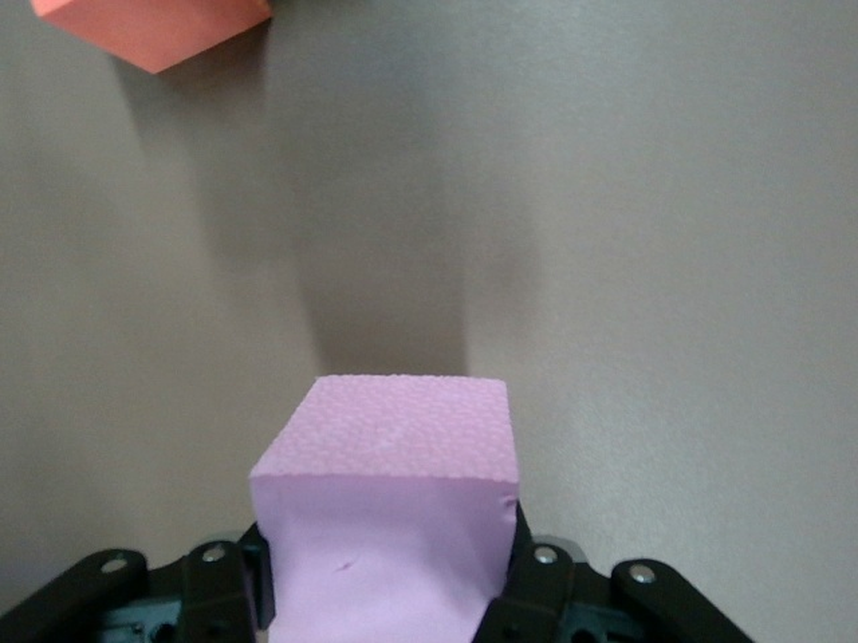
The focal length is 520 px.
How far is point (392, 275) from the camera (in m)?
0.231
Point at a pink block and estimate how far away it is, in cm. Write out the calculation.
Position in the image: (389, 469)
Edge pixels: (255, 509), (514, 509)
Apparent size = 514 - 255 = 259 px
Real size ≈ 6.1 cm
Depth = focal length · real size / apparent size = 520 · 6.1 / 259 = 12.2 cm
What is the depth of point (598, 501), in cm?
23.4
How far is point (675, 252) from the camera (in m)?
0.213
